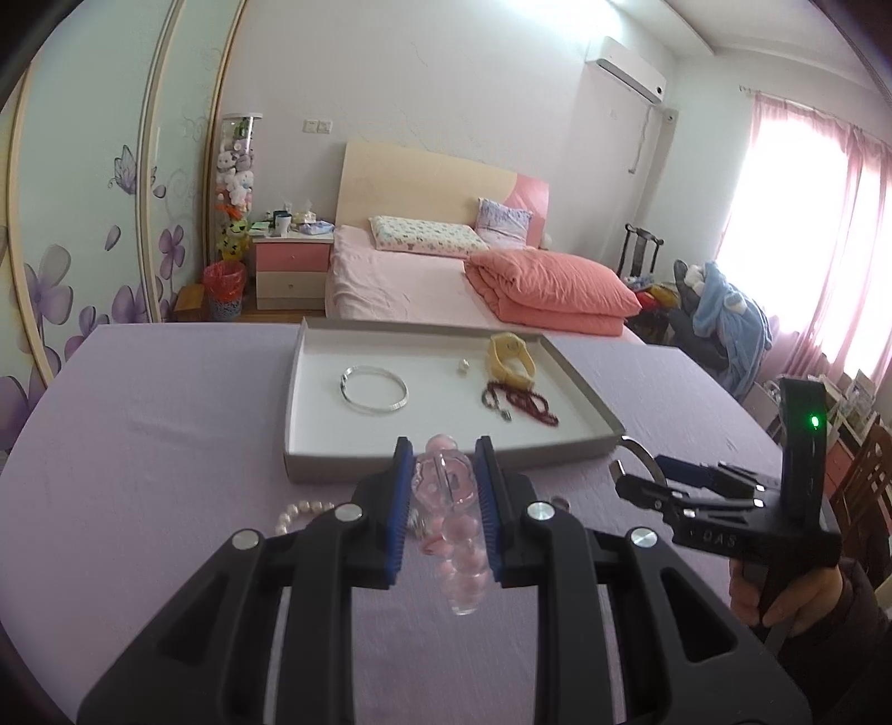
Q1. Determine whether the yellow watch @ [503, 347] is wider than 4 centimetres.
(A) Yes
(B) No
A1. (A)

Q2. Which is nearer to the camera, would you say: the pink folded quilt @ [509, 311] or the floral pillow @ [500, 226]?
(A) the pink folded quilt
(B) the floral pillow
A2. (A)

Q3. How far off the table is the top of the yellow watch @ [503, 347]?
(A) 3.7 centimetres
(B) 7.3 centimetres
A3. (A)

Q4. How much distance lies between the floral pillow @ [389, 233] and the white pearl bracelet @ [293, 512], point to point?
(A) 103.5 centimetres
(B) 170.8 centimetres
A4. (B)

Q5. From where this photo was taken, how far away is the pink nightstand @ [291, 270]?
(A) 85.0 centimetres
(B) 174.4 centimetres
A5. (B)

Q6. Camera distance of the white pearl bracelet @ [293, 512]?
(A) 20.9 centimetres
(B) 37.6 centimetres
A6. (A)

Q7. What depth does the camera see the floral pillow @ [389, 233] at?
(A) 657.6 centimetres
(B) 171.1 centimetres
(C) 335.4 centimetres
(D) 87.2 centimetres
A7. (B)

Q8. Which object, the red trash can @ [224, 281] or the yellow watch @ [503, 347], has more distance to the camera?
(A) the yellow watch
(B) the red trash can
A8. (B)

